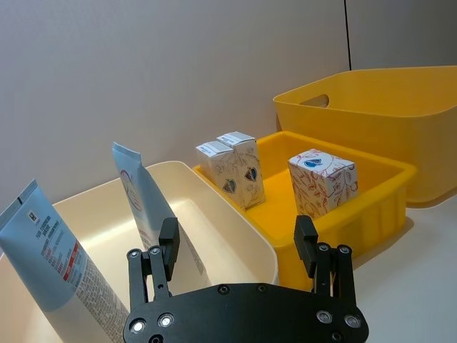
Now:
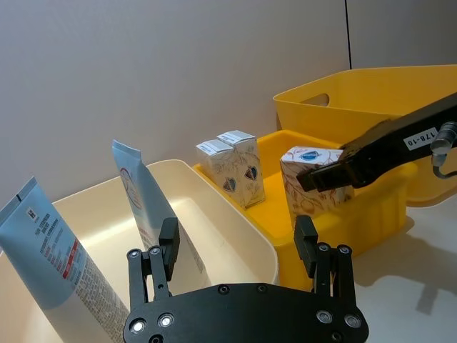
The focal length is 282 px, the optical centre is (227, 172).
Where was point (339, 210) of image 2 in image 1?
[339, 211]
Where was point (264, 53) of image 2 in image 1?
[264, 54]
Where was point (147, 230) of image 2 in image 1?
[147, 232]
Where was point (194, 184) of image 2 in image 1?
[194, 185]
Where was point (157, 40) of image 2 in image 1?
[157, 42]
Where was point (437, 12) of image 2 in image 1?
[436, 13]
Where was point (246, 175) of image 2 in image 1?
[246, 176]
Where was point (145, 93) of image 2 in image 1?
[145, 95]
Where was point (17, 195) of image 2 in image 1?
[18, 198]
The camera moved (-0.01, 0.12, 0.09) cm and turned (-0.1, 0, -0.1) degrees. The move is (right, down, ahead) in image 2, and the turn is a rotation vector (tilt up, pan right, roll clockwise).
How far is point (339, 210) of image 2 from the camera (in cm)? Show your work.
In image 1: (339, 211)
Lens distortion: small
Corrected for the turn = (339, 211) rotated by (0.1, 0, 0.1) degrees = (339, 211)
Disparity in y = 211 - 210 = 1 px, too small to triangulate
Estimated depth ~ 24.6 cm
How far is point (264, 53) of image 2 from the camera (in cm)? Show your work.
In image 1: (264, 54)
Lens distortion: small
Corrected for the turn = (264, 54) rotated by (0.1, 0, 0.1) degrees = (264, 53)
Disparity in x = 264 - 264 = 0 px, too small to triangulate
Estimated depth ~ 48.7 cm
